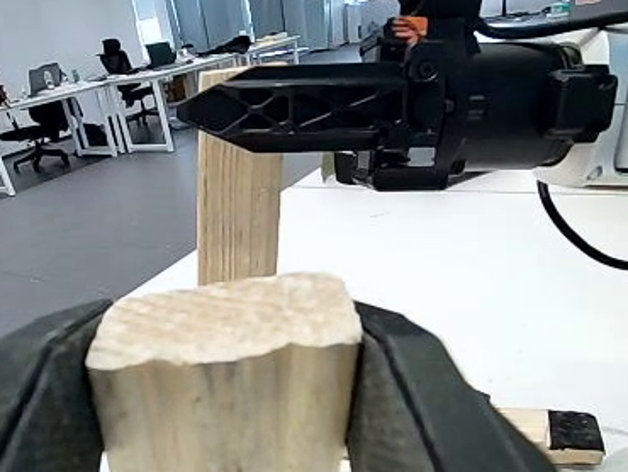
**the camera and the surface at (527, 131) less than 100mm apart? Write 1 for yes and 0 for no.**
0

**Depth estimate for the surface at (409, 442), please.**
~6.1cm

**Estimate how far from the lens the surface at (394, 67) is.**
~21.4cm

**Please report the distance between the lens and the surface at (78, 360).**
~7.1cm

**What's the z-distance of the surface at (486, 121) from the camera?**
~22.4cm

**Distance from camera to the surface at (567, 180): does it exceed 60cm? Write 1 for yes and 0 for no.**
0

